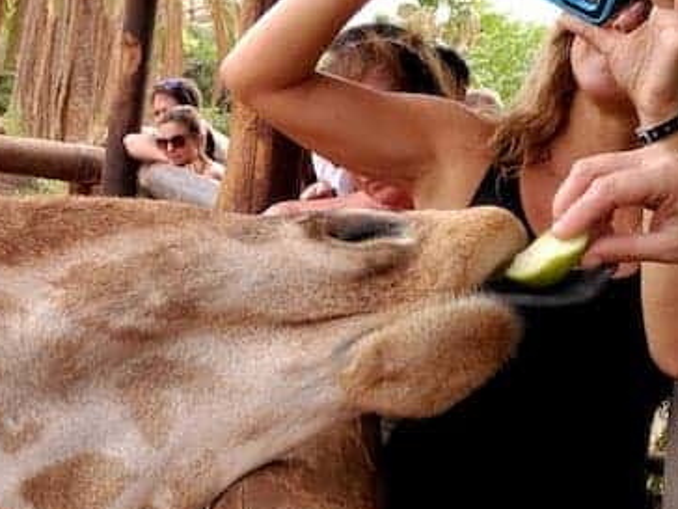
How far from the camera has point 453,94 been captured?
2.96 meters

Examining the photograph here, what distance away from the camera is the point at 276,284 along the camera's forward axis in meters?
1.28

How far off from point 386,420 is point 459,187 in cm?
40

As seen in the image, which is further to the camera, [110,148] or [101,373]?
[110,148]

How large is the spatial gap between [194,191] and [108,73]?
9829 mm

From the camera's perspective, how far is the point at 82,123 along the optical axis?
12804mm

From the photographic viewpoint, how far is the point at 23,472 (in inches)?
45.8

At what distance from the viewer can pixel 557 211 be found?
1299mm

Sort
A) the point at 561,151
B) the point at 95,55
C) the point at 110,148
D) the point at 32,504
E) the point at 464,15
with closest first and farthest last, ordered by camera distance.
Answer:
the point at 32,504
the point at 561,151
the point at 110,148
the point at 95,55
the point at 464,15

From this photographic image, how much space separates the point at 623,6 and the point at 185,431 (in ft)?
2.54

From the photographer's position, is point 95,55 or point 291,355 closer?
point 291,355

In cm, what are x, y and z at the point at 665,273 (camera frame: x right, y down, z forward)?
(38, 2, 152)

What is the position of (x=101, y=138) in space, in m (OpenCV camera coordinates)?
(-2.59, -1.27, 13.11)

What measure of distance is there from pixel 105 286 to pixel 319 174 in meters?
2.08

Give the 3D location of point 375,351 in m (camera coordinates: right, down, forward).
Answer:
(0.04, 0.10, 1.25)

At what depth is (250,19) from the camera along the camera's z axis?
283cm

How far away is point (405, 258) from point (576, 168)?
19 cm

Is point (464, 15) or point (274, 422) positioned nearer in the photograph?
point (274, 422)

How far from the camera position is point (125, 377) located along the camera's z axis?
1.22 metres

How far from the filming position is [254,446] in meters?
1.24

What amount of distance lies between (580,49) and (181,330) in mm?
763

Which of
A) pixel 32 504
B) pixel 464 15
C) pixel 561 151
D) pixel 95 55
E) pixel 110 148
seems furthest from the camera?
pixel 464 15

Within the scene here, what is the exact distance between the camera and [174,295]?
1244mm
